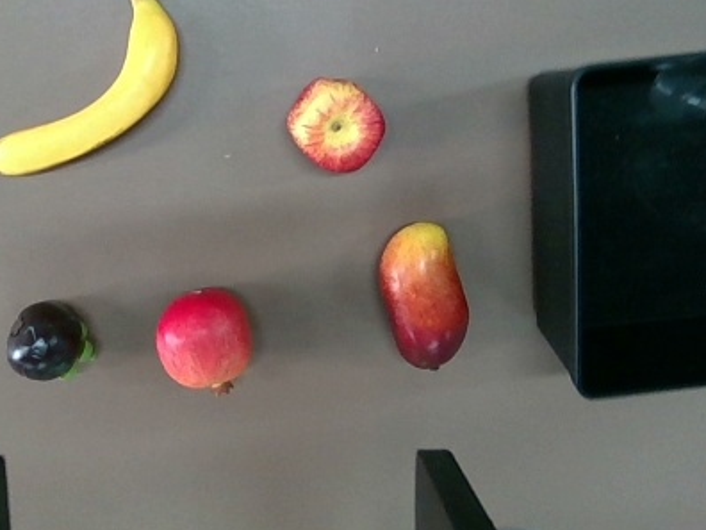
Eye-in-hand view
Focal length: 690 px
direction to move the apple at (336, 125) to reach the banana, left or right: left
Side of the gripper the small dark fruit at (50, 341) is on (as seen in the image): left
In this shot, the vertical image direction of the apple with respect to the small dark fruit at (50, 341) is up.
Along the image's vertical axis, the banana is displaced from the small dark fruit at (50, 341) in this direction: up.
